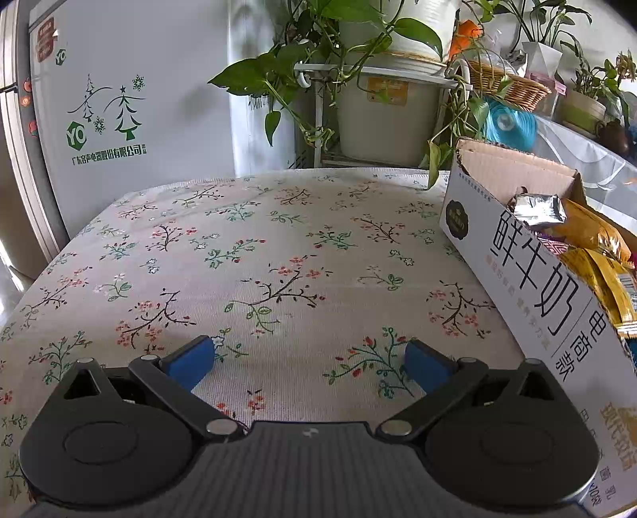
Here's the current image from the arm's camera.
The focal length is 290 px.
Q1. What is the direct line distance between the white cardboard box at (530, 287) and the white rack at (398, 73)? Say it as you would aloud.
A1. Twenty-nine centimetres

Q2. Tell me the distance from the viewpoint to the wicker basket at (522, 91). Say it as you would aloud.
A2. Thirty-five centimetres

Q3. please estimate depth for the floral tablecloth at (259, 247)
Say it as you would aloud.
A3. Twenty-four centimetres

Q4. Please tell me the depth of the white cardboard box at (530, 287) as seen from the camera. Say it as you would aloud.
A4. Fourteen centimetres

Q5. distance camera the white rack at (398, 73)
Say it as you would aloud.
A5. Twenty-eight centimetres

